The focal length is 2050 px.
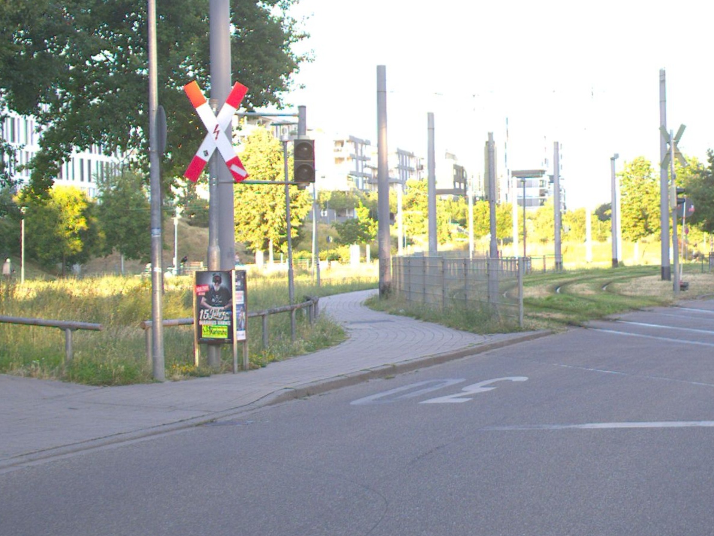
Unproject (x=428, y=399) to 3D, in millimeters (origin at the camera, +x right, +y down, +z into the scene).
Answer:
(818, 1498, 23510)

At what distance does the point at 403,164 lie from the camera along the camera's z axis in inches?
2181

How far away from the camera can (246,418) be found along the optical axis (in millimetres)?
21253

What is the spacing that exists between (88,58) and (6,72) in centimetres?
1372

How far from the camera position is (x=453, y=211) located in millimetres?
75122

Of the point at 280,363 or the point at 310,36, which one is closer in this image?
the point at 280,363

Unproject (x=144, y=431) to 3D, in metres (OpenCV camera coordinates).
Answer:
(-2.02, 1.54, 19.55)

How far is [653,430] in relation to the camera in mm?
18177

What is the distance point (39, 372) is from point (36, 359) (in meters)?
0.66

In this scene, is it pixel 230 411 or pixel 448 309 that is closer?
pixel 230 411

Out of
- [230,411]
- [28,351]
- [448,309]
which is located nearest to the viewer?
[230,411]

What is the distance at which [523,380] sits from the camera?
85.7ft

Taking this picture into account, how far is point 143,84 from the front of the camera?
46.2m

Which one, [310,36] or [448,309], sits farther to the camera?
[310,36]

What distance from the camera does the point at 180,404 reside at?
73.0ft

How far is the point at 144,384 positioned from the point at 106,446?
562 centimetres

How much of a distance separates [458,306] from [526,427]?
25.1m

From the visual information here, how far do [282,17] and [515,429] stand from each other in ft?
101

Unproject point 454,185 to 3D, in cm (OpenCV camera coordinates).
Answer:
(357, -299, 7508)

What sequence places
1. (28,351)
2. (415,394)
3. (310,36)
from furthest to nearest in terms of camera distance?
(310,36) → (28,351) → (415,394)

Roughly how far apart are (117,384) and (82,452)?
6.25m

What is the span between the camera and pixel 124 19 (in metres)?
46.5

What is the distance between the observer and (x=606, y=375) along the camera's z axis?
26.8 metres
